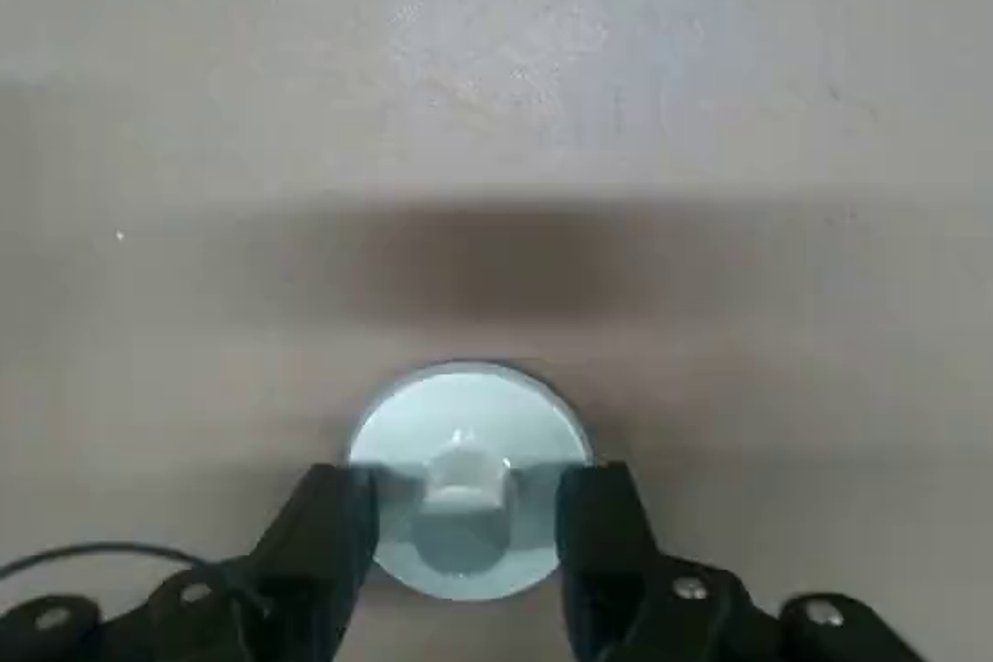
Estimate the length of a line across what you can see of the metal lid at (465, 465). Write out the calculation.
Physical span ≈ 5.9 cm
Edges: (425, 592), (498, 366)
Span in the image = √((498 - 425)² + (592 - 366)²) = 237 px
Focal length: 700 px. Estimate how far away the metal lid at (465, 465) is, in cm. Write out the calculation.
Depth = focal length · physical span / span in the image = 700 · 5.9 / 237 = 17.4 cm
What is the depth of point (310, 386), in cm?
17.3
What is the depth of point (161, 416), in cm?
17.5
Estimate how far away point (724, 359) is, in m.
0.17
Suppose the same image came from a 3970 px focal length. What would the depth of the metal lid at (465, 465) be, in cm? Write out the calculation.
Depth = focal length · physical span / span in the image = 3970 · 5.9 / 237 = 98.8 cm
